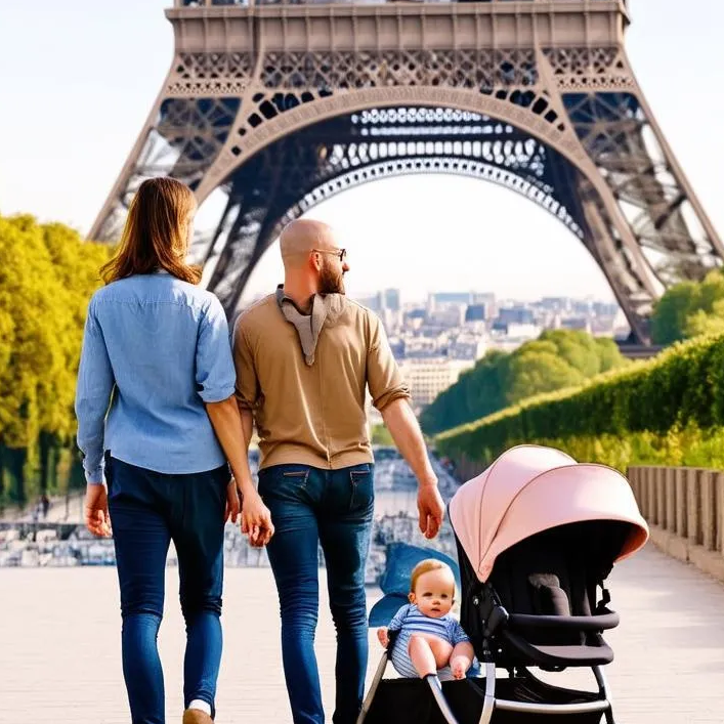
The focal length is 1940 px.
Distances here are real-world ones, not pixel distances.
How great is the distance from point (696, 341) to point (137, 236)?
19269mm

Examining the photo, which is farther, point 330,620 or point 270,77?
point 270,77

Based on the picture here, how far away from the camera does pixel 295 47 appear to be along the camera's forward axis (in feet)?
179

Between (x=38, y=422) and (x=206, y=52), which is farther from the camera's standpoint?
(x=206, y=52)

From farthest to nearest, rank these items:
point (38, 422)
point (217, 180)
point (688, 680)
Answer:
point (217, 180), point (38, 422), point (688, 680)

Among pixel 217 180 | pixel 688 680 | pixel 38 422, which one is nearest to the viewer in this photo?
pixel 688 680

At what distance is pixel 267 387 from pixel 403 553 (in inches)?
28.3

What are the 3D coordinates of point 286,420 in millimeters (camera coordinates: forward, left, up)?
(5561, 217, -167)

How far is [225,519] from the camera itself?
578cm

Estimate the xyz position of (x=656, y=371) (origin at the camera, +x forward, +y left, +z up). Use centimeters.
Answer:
(2528, -385, -12)

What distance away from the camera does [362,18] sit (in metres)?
54.5

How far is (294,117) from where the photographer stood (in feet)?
174

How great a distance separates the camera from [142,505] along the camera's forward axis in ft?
18.4

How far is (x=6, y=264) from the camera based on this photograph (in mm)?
37588

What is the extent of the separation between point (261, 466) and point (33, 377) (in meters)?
33.6

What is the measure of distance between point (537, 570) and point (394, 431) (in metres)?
0.59

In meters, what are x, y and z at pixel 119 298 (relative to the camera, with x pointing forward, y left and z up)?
(5.66, 0.70, 0.18)

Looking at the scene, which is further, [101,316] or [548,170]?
[548,170]

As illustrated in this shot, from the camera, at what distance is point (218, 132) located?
52609 mm

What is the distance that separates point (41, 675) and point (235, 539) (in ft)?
46.6

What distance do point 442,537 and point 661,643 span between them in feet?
35.7

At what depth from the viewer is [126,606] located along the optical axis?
5632 millimetres

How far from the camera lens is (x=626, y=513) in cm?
536
